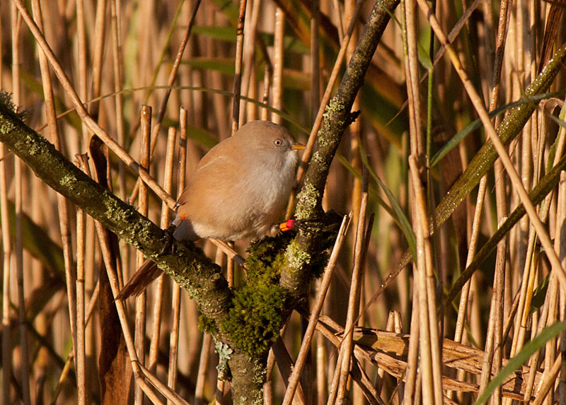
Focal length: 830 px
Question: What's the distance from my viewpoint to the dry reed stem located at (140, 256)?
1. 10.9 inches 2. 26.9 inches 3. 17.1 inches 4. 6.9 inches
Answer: 3.

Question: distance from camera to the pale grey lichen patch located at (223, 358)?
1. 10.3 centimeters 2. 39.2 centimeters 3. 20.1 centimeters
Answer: 2.

